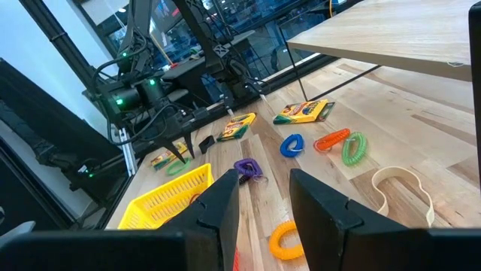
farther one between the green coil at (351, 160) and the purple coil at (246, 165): the purple coil
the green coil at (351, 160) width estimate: 3 cm
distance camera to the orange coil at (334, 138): 38 cm
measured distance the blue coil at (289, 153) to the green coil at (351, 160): 11 cm
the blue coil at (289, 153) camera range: 41 cm
